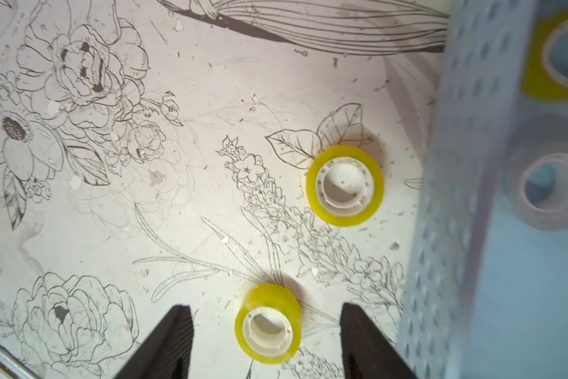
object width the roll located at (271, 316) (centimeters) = 4.7
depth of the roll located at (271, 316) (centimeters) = 21.8
